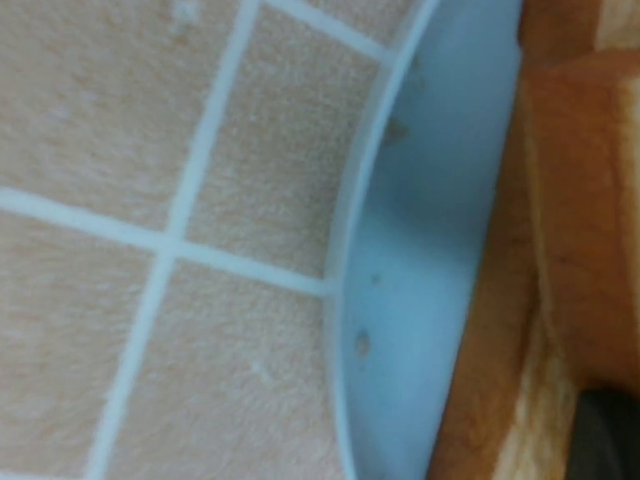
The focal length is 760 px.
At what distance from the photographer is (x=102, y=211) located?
0.120 m

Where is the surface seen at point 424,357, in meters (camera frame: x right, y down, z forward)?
(0.019, 0.022, 0.140)

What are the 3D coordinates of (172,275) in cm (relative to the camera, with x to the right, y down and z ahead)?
(-2.5, 0.6, 12.7)

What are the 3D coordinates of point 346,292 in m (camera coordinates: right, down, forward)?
(0.004, 0.009, 0.129)

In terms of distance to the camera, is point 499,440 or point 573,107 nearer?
point 573,107

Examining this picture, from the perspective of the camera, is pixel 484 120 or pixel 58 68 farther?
pixel 484 120

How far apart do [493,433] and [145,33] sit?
8.8cm

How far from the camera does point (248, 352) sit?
0.447 feet

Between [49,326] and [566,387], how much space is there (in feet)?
0.274

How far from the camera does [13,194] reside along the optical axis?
4.45 inches

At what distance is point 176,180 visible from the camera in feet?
0.407

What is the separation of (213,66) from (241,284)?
37mm

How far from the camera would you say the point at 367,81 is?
0.451 ft

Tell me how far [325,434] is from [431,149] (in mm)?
58

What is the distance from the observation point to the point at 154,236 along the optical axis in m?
0.124

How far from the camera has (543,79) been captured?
0.363 ft

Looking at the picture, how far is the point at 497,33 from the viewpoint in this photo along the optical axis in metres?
0.133

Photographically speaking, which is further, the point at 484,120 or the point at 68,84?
the point at 484,120

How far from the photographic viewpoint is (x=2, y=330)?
0.381 feet

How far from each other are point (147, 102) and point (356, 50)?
3.9cm

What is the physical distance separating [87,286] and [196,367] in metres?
0.024
